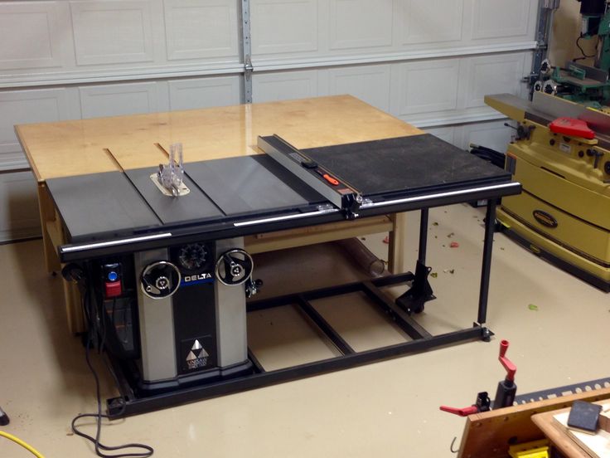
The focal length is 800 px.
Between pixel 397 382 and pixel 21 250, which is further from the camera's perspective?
pixel 21 250

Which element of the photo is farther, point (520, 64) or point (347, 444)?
point (520, 64)

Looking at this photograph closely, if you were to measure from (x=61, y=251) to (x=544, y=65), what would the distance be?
11.1 feet

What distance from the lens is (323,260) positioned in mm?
4527

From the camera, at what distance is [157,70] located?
15.6 feet

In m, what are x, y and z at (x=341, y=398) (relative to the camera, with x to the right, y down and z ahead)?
(0.15, 0.68, 3.25)

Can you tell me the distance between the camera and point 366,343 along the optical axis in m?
3.67

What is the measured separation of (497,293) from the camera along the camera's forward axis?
4.17m

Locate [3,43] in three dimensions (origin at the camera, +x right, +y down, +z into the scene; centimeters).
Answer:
(-164, -101, 439)

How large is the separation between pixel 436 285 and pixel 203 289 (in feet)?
5.14

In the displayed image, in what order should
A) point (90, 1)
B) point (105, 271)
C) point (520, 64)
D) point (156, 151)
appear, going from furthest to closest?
point (520, 64) → point (90, 1) → point (156, 151) → point (105, 271)

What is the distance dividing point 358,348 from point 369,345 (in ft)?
0.19

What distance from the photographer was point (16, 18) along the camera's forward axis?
4.38 metres

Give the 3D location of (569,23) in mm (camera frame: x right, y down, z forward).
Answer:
(1889, -1463, 5738)

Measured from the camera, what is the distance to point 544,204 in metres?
4.54

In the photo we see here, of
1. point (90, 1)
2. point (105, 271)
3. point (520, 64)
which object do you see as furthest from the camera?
point (520, 64)

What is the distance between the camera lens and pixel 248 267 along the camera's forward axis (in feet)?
10.2

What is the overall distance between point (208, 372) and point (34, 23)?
2.34m

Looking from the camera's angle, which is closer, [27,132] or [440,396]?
[440,396]

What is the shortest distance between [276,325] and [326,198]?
0.93 meters

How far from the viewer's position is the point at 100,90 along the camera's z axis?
4.70 m

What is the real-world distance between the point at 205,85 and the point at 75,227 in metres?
2.29

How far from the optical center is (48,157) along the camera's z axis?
356cm
